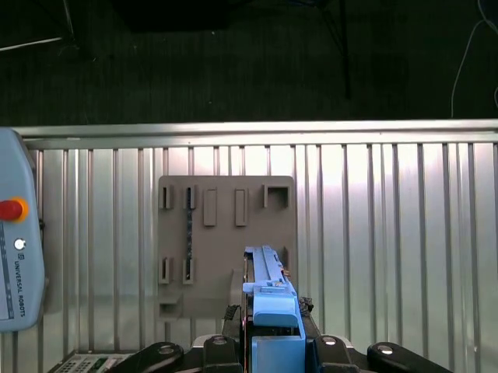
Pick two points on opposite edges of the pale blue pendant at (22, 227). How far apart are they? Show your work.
True span ≈ 26.9 cm
Edge pixels: (22, 142), (22, 329)
Span in the image = 329 - 142 = 187 px
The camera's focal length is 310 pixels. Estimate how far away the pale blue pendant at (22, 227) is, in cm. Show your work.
Distance = focal length * true span / span in the image = 310 * 26.9 / 187 = 44.6 cm
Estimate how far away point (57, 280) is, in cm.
47.4
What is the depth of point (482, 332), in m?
0.47
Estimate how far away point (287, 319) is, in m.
0.12
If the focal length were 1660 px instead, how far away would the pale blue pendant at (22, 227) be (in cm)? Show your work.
Distance = focal length * true span / span in the image = 1660 * 26.9 / 187 = 238.8 cm
